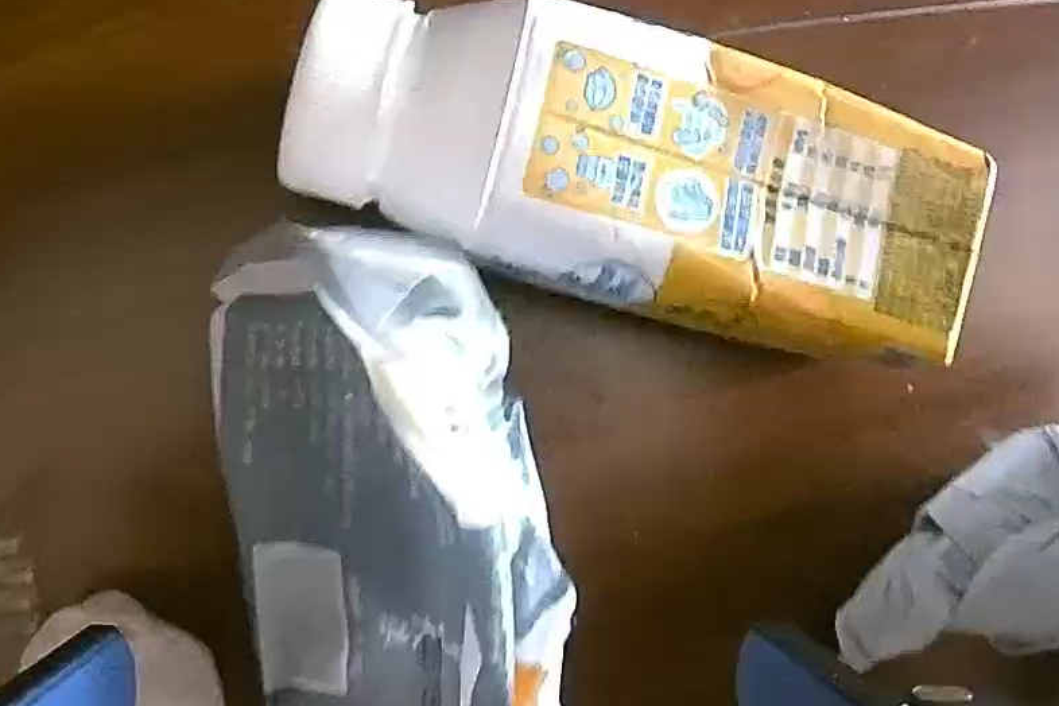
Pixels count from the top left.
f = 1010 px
1. How far from the camera would you say the twisted grey wrapper is?
7.8 inches
2. How far from the camera would you say the yellow drink carton is?
6.3 inches
3. How far from the camera would you say the flattened snack bag is?
4.7 inches
4. gripper aperture needed for the yellow drink carton?
1.9 inches
